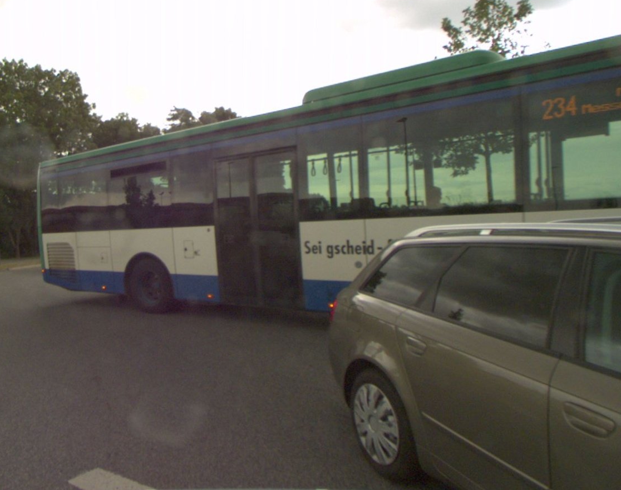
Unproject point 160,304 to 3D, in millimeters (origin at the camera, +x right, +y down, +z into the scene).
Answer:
(-2442, 976, 7983)

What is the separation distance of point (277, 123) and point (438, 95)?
1888 millimetres

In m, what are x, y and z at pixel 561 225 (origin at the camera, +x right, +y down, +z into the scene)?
(2.08, -0.18, 5.43)

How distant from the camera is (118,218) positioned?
336 inches

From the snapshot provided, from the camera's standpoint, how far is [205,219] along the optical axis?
25.3 feet

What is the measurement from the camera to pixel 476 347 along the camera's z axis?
9.90ft

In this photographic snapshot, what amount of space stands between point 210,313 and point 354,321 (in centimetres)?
580

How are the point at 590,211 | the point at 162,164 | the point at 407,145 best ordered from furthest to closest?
the point at 407,145, the point at 162,164, the point at 590,211

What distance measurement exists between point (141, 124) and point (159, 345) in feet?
149

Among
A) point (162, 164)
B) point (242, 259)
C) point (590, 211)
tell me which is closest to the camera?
point (590, 211)

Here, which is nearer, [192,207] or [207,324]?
[192,207]

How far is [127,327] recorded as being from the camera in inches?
308

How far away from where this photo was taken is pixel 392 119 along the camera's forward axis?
6.06 meters

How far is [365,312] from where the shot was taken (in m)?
3.44

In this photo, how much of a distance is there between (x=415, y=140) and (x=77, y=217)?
6224 millimetres

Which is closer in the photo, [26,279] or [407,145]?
[407,145]

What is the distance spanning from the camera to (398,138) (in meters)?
8.26

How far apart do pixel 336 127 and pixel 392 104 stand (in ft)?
2.12

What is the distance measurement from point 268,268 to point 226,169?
1.52m

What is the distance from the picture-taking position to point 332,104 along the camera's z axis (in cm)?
653

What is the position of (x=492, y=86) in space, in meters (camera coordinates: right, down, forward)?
(1.63, -1.54, 5.69)

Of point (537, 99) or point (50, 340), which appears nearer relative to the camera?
point (537, 99)

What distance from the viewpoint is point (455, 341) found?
302 centimetres
